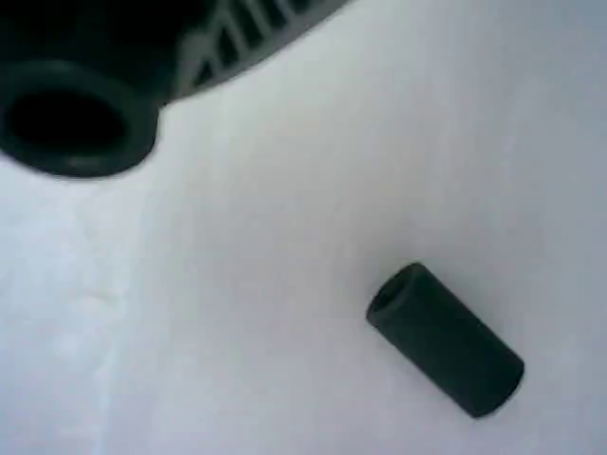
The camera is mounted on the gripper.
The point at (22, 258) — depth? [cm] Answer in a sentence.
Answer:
I'd say 23.1 cm.
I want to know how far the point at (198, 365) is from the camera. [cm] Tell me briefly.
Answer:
About 22.4 cm.
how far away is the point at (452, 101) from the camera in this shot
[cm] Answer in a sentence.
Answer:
It's 24.8 cm away.
